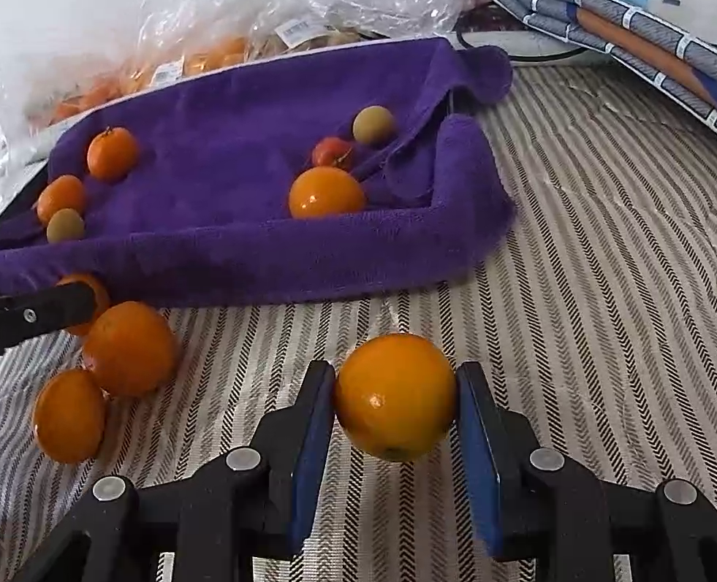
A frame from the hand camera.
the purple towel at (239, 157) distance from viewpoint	26.2 cm
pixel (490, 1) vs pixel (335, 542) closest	Pixel (335, 542)
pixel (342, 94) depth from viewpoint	29.7 cm
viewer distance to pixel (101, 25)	44.0 cm
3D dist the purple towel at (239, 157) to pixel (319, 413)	20.9 cm
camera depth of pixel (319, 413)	9.5 cm
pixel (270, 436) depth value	8.6 cm
